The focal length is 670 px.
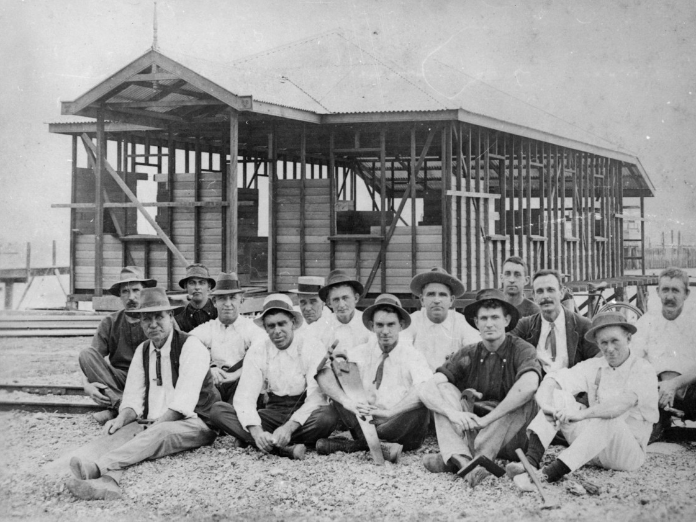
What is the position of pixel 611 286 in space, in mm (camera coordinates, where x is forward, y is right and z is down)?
(16631, 6533, 630)

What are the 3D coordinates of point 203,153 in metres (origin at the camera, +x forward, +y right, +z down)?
(16.24, -3.49, -2.59)

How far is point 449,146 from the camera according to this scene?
1117cm

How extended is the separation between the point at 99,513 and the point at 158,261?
809cm

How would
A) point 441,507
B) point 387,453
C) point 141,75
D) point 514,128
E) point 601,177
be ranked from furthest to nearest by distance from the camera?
point 601,177 → point 514,128 → point 141,75 → point 387,453 → point 441,507

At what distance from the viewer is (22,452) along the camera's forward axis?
6004 millimetres

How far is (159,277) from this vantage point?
1233 cm

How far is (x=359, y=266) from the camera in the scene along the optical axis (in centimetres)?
1152

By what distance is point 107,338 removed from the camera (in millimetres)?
7066

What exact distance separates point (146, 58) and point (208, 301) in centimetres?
397

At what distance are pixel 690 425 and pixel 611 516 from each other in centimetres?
273

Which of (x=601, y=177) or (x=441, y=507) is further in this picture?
(x=601, y=177)

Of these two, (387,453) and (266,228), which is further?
(266,228)

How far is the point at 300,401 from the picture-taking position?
608 cm

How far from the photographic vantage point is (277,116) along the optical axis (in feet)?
33.9

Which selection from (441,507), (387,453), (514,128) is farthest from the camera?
(514,128)

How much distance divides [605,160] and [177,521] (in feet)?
52.5

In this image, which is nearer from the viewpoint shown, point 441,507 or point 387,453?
point 441,507

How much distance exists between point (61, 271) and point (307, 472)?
22.8 metres

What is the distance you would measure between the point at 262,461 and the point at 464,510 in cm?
183

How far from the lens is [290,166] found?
25878 millimetres

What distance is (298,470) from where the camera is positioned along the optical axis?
5329 millimetres

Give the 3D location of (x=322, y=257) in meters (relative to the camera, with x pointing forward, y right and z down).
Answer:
(11.70, -0.44, -0.05)
